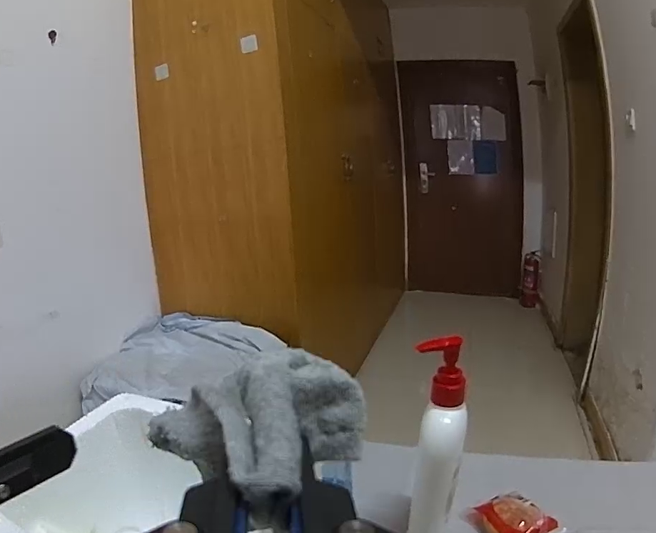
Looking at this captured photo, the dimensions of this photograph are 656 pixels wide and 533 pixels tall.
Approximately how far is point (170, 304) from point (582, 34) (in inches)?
99.54

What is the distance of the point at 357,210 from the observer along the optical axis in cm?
224.3

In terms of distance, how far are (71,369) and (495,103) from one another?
358.6cm

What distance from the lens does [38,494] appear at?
0.695ft

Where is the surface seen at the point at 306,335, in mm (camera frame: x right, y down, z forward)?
(-78, 252, 1591)

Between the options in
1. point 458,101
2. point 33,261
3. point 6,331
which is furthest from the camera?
point 458,101

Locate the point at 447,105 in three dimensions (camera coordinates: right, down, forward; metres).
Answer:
(1.053, -1.401, 3.509)

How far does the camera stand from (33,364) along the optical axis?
1.061 m

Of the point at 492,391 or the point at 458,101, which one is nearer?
the point at 492,391

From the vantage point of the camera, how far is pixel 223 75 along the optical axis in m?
1.371

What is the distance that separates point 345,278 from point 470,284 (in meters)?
2.080

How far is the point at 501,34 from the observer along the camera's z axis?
10.525 feet

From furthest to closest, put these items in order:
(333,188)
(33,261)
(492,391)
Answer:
(492,391) → (333,188) → (33,261)

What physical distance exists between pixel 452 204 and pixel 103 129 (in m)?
2.975

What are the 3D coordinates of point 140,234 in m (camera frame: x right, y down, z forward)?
(-0.699, -0.136, 1.551)

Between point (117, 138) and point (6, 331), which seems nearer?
point (6, 331)

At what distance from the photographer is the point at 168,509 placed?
0.310m

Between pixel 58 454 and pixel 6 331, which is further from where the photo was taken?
pixel 6 331

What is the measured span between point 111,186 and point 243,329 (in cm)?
69.6

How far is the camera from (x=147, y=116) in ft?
4.902

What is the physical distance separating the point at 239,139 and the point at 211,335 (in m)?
0.679

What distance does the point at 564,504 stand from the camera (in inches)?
14.52

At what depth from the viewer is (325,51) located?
69.54 inches
